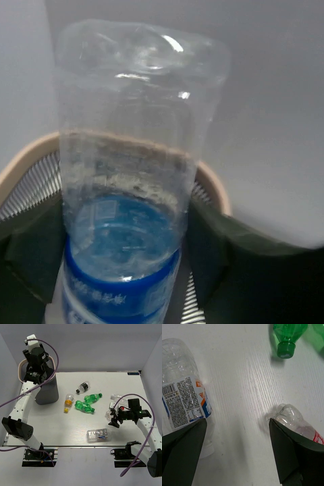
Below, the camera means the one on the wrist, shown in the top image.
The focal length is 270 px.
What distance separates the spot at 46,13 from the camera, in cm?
45.1
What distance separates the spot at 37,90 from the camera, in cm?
51.2
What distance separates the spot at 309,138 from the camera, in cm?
42.3
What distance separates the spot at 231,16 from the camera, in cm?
35.0
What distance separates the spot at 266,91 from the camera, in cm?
39.9
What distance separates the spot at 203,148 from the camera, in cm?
53.2
